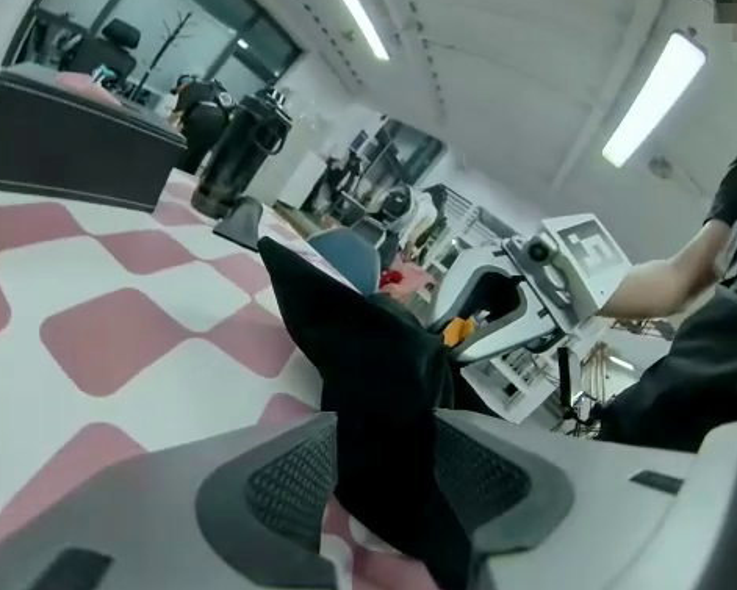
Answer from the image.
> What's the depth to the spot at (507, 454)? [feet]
0.2 feet
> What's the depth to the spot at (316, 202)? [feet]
14.3 feet
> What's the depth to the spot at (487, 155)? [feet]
9.6 feet
